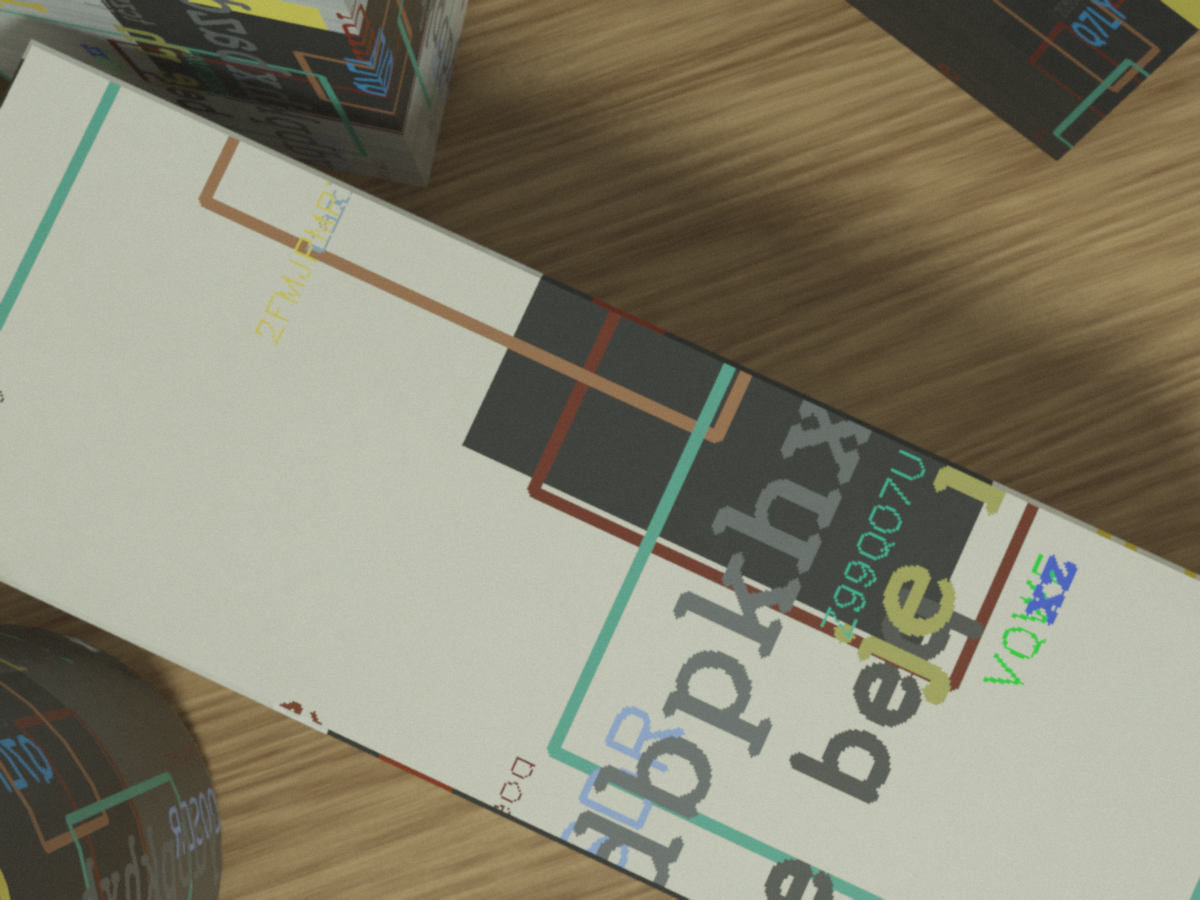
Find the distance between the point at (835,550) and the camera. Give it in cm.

22.4 cm

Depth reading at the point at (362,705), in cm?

22.2 cm

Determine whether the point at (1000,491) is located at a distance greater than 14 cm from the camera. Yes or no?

yes

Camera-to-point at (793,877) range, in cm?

22.1 cm

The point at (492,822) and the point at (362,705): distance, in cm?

7.2 cm

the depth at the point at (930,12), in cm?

27.7 cm

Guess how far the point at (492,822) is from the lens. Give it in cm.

28.8 cm

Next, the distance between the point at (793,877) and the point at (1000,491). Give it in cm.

5.4 cm

